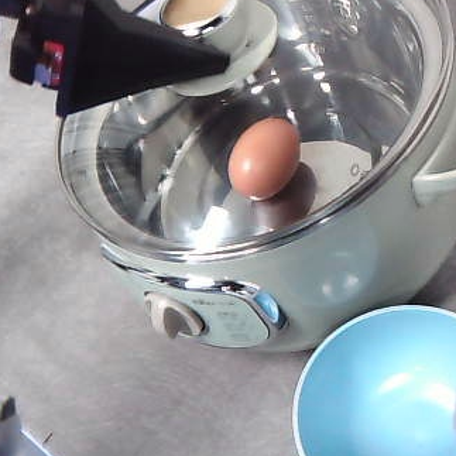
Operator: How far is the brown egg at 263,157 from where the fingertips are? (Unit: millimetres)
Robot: Distance is 292 mm.
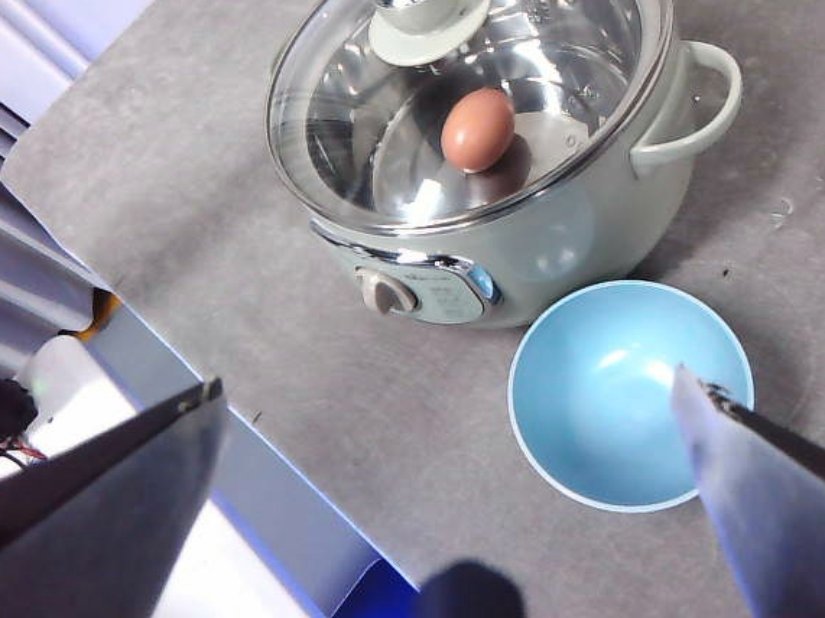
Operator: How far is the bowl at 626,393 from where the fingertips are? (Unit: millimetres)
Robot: Distance is 262 mm.
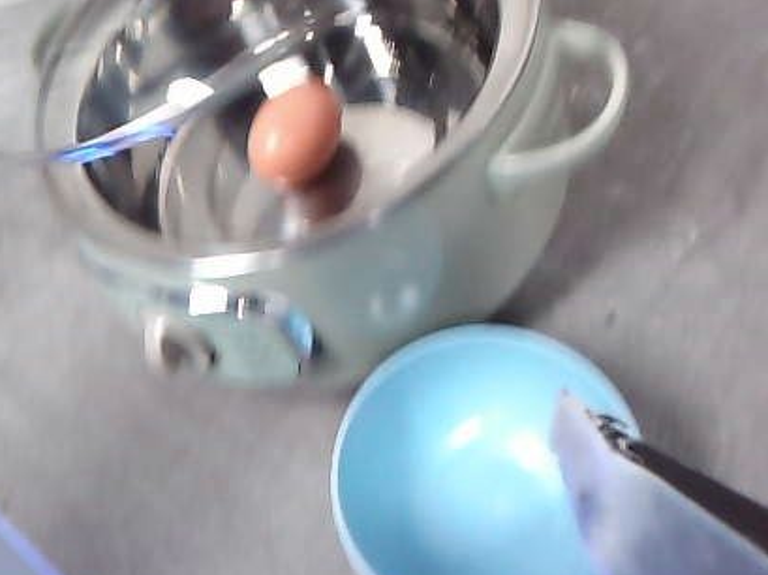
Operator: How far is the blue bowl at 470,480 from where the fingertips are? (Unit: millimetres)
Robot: Distance is 267 mm.
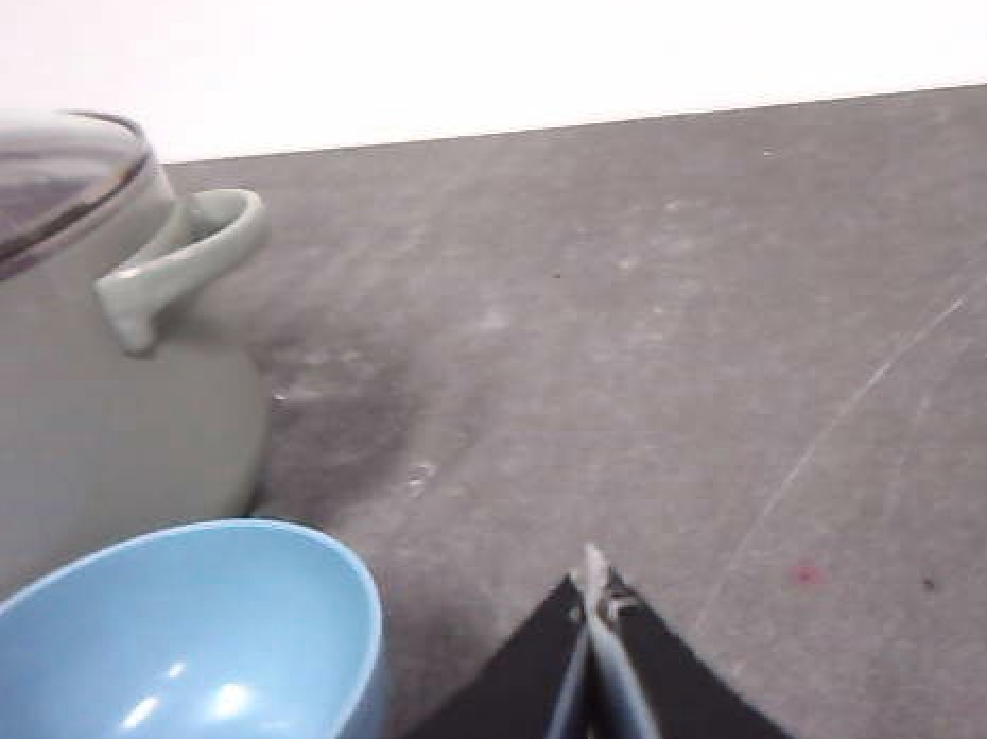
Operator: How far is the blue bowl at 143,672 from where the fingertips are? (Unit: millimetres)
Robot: Distance is 200 mm.
